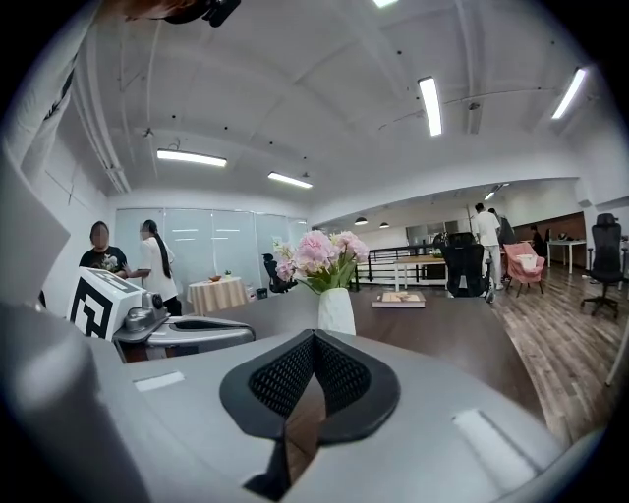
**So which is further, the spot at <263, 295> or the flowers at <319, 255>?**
spot at <263, 295>

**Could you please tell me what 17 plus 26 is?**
17 plus 26 is 43.

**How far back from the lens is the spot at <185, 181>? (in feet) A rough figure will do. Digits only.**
8

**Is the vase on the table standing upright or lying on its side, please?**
The vase is standing upright.

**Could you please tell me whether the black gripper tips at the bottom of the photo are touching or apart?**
The black tips meet or nearly meet at their far ends, with a gap between them nearer the camera.

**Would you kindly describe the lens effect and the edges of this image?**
The image has a strong wide-angle, fisheye distortion with dark corners.

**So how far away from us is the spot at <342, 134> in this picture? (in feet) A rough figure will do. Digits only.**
9

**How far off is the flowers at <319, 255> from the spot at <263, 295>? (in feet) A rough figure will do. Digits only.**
12

